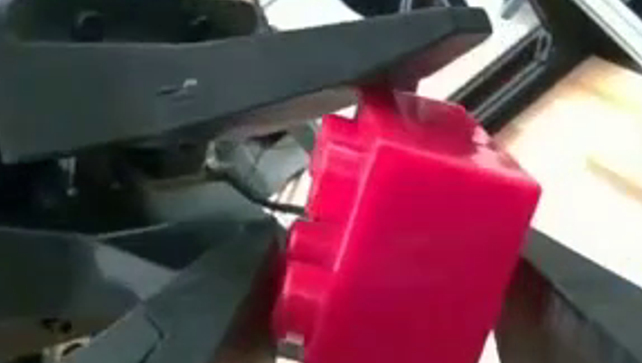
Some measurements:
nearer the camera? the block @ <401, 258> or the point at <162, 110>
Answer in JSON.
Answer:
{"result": "block @ <401, 258>"}
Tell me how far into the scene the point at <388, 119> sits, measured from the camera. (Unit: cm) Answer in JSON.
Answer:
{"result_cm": 8.7}
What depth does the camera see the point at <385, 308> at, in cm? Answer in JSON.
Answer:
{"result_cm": 8.4}
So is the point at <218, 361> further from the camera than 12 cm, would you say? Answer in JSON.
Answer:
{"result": false}
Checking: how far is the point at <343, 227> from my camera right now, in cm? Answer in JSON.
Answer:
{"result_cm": 8.4}
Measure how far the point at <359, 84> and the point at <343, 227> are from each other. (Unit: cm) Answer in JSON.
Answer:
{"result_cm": 2.5}
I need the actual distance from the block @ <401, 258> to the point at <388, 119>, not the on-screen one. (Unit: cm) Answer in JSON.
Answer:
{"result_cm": 1.7}
